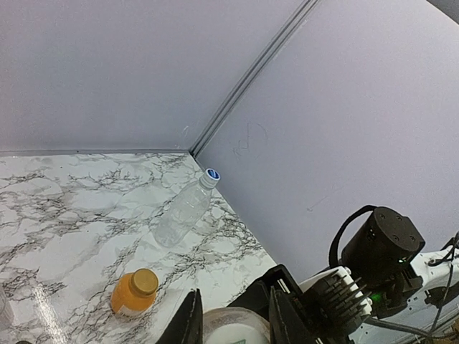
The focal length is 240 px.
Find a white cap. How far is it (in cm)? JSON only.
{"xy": [209, 179], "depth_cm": 43.3}
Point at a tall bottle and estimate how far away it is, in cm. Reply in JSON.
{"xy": [190, 204], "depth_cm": 44.9}
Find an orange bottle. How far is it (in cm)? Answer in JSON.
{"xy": [134, 293], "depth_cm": 29.7}
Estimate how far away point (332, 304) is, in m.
0.116
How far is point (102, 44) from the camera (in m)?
0.401
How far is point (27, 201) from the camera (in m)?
0.358
